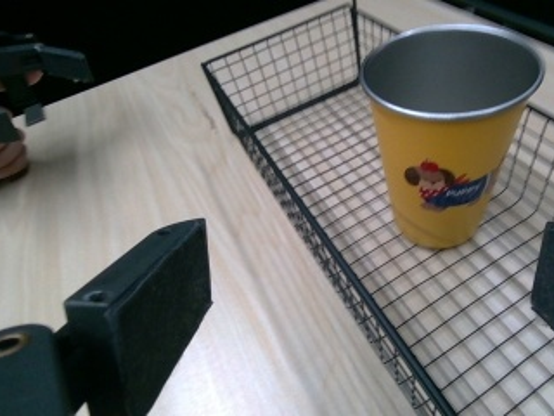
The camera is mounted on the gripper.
For the cup, the width is 7.2 centimetres.
The true length of the cup, not its pixel size, is 11.0 centimetres.
